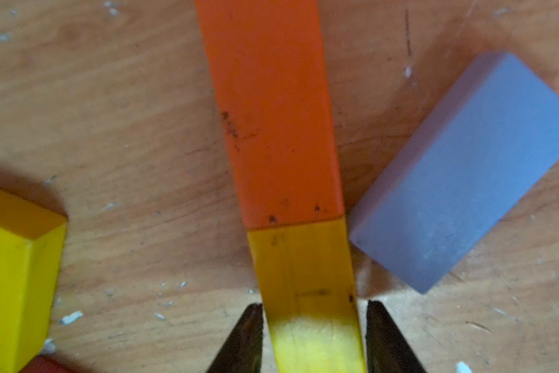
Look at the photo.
Find the left/right offset of the orange plank seen at (269, 94) relative to the tips of the gripper. Use m. Answer in JSON. Use signs: + is left. -> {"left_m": 0.013}
Tell me the distance from the viewpoint to the orange plank seen at (269, 94). Use m. Answer in JSON. -> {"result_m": 0.074}
What's the distance from the claw tips to the flat yellow wooden plank seen at (306, 273) (m)? Answer in JSON. -> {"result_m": 0.020}
